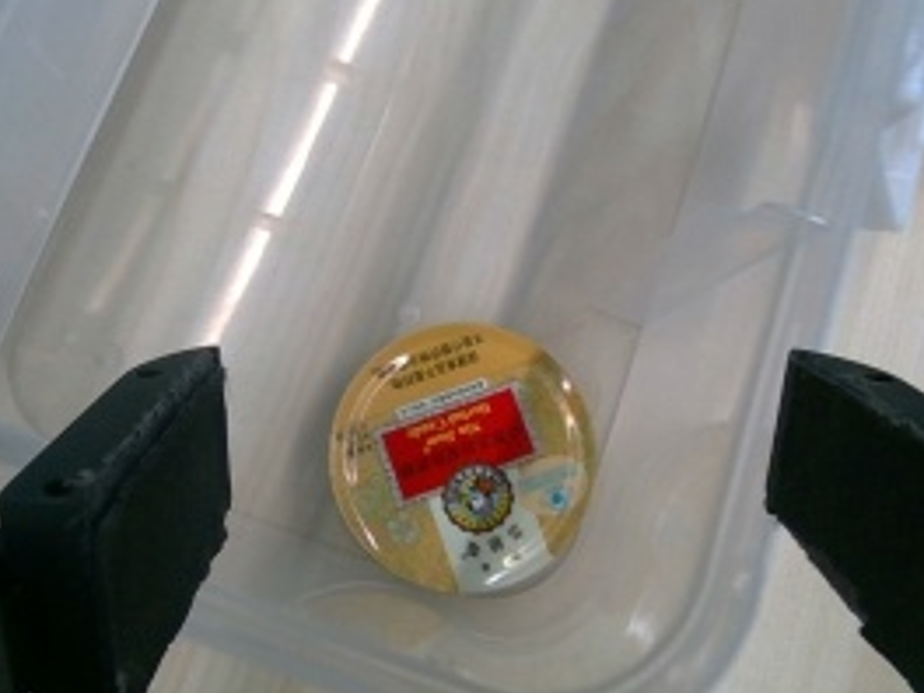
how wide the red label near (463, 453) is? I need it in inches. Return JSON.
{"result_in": 0.6}
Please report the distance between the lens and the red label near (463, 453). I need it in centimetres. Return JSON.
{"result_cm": 19.9}
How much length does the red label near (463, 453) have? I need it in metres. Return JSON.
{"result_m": 0.036}
